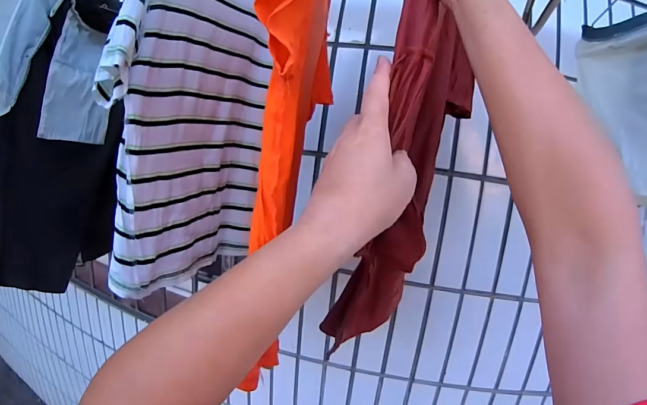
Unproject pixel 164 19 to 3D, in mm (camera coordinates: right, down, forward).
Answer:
(-204, -220, 384)

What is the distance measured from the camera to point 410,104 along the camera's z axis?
0.282 meters

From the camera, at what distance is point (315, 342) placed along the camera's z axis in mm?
856

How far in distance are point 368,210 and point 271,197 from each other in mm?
100

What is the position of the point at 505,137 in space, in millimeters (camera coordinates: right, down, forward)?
(125, -45, 230)

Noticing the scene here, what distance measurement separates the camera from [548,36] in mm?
637

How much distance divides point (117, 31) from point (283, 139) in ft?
0.729

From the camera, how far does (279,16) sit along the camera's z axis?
0.815 ft

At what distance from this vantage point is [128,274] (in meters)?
0.399

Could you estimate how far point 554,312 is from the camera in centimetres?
18.7

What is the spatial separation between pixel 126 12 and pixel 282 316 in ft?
1.104

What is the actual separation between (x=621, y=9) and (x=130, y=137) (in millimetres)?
992

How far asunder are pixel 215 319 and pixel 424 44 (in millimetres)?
255

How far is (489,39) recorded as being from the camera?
0.230m

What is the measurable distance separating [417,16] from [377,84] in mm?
73

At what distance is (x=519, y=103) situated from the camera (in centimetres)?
21.4

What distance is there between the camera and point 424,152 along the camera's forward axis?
525mm

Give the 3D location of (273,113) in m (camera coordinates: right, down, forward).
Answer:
(-0.042, -0.072, 0.295)
